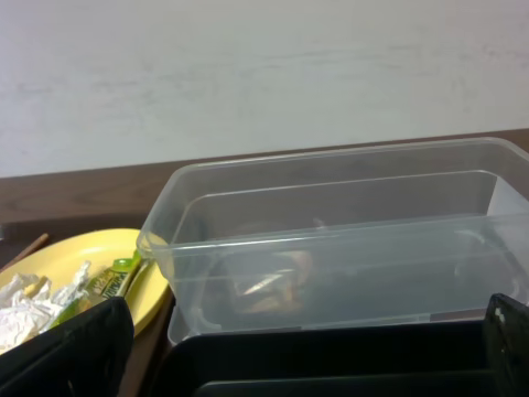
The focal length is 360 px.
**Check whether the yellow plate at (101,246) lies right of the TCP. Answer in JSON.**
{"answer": false}

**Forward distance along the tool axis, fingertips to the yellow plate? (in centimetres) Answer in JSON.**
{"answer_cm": 26.9}

